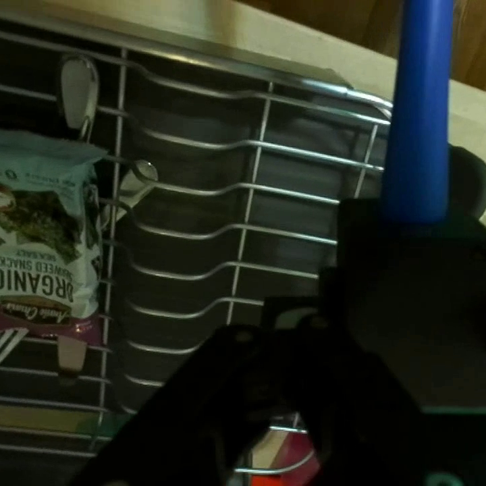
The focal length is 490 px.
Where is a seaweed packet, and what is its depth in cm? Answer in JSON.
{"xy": [17, 176], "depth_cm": 27.6}
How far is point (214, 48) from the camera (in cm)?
31.2
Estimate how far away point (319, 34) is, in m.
0.349
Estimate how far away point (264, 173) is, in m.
0.349
